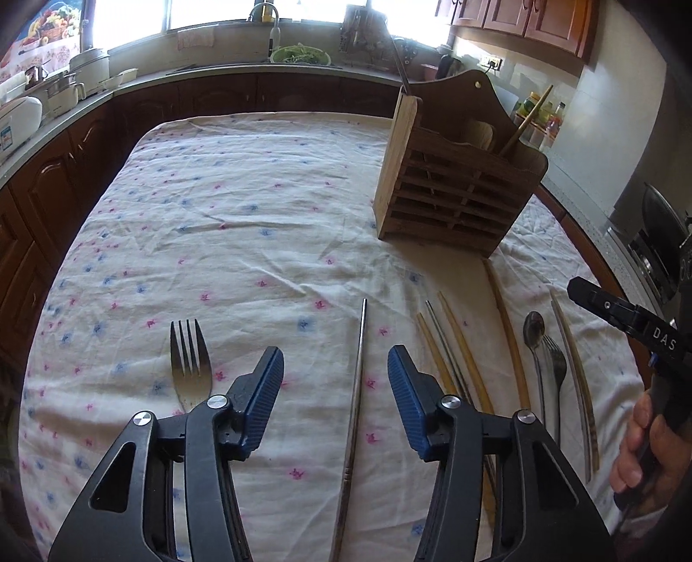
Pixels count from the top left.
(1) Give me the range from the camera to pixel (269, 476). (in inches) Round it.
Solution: I'd say 5in.
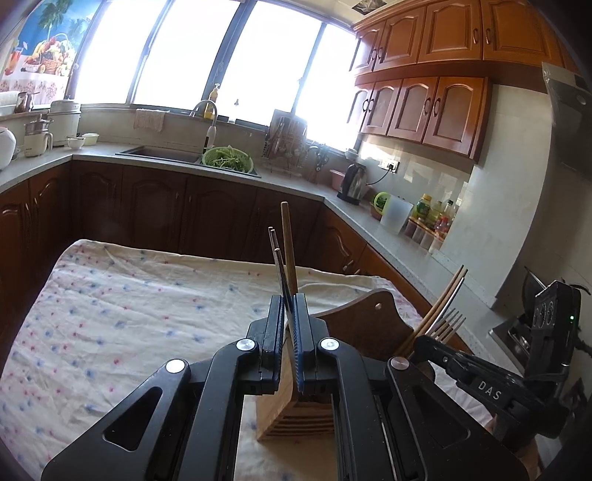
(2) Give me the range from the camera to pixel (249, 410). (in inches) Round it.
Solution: I'd say 8in.
